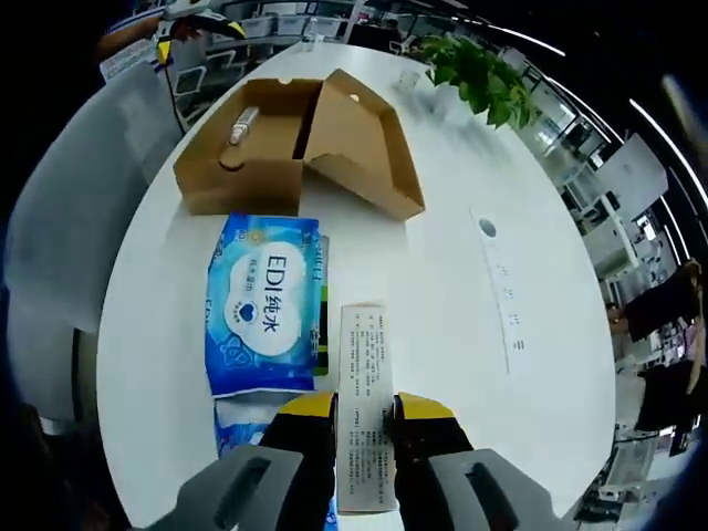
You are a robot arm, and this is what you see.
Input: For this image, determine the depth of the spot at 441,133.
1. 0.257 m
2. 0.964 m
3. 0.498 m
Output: 3.
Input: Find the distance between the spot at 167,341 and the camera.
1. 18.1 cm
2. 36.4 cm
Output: 1.
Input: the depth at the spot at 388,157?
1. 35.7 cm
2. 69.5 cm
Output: 1.
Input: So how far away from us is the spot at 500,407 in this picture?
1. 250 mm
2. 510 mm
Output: 1.
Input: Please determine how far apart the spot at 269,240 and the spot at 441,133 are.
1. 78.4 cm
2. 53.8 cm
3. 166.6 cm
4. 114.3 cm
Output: 2.
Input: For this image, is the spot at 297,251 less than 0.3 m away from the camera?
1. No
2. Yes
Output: 2.
